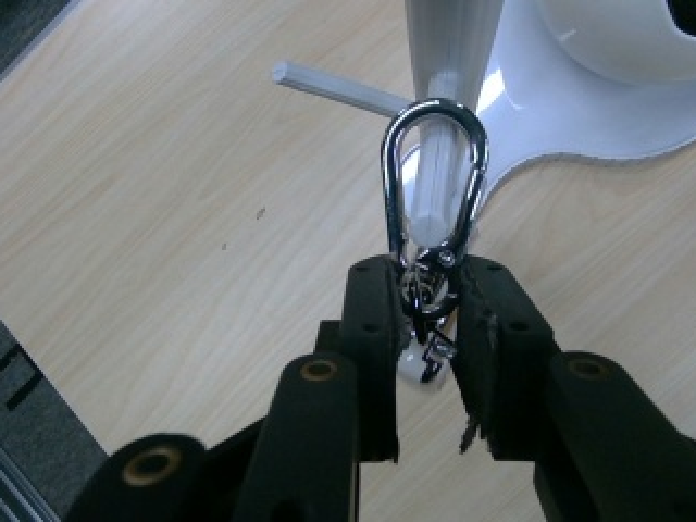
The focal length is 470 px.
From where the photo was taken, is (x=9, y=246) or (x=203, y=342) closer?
(x=203, y=342)

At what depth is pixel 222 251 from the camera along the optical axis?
32.3cm

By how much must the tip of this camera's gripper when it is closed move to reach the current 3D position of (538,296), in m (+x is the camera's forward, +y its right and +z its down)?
(0.173, 0.099, 0.015)

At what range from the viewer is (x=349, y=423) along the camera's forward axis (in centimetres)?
6.0

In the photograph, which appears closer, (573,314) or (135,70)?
(573,314)

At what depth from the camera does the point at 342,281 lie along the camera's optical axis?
0.307 meters

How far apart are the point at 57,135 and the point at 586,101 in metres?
0.357

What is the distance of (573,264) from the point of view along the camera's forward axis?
0.282 meters

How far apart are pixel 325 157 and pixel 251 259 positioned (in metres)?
0.084

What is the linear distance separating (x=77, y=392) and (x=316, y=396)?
333mm

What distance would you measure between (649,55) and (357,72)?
17.3cm

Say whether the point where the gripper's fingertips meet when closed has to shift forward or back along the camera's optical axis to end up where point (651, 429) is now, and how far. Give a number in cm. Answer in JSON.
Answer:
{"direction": "back", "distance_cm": 5.8}

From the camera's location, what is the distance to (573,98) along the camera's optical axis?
274 millimetres

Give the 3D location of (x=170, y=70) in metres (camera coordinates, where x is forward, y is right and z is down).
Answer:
(0.338, -0.122, -0.132)

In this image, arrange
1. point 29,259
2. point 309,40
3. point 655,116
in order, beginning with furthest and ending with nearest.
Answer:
point 29,259, point 309,40, point 655,116

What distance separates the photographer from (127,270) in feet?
1.099

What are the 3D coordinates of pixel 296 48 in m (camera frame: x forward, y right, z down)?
(0.322, -0.034, -0.143)

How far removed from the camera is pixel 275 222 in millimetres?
318

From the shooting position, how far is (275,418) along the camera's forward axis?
0.061m

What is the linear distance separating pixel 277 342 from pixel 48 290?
168 millimetres

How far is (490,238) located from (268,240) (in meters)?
0.144

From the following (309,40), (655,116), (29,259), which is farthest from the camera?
(29,259)

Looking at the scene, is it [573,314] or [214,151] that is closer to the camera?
[573,314]

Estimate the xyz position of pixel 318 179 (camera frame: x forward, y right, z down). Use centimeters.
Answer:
(31.4, -1.9, -5.4)

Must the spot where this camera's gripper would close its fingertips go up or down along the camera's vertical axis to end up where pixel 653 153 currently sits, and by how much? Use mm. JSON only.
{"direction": "up", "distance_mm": 71}

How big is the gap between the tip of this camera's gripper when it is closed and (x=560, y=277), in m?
0.205

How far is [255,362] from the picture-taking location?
315 mm
